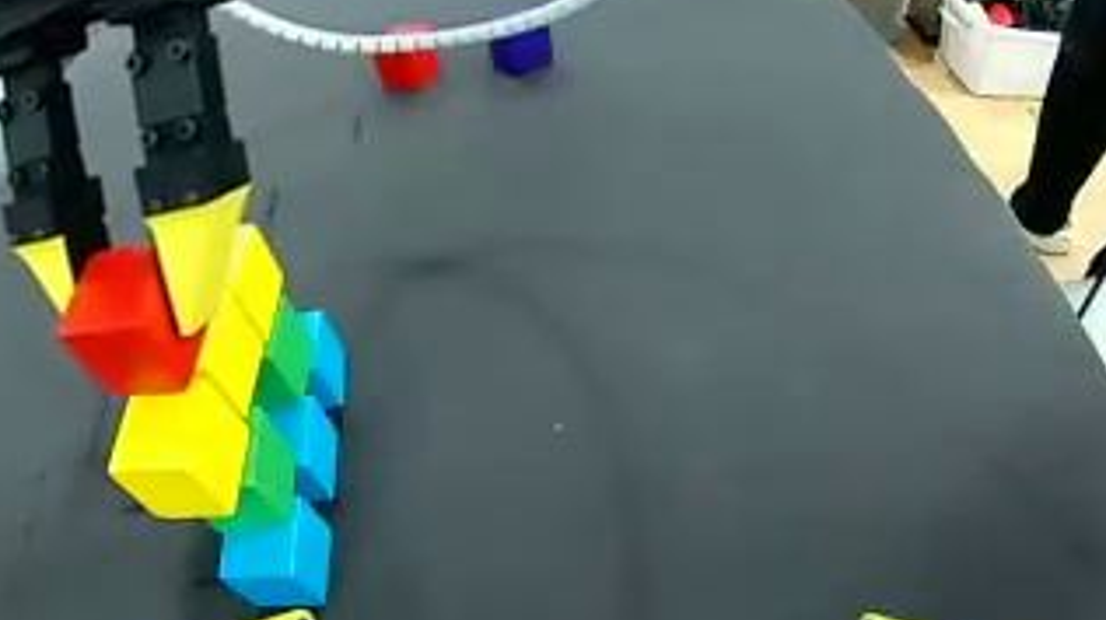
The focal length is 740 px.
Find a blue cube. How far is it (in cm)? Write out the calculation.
Pixel: (306, 425)
Edge pixels: (295, 400), (330, 500)
Size in the image = sqrt((330 - 295)^2 + (500 - 400)^2) = 106 px
Real size: about 3.9 cm
Depth = focal length * real size / size in the image = 740 * 3.9 / 106 = 27.2 cm
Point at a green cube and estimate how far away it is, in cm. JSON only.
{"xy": [264, 495], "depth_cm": 21.6}
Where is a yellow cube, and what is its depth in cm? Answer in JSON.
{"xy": [180, 446], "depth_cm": 18.3}
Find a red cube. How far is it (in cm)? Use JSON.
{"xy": [117, 324], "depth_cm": 16.3}
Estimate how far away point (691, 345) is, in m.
0.298
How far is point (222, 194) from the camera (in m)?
0.166
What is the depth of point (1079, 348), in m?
0.277
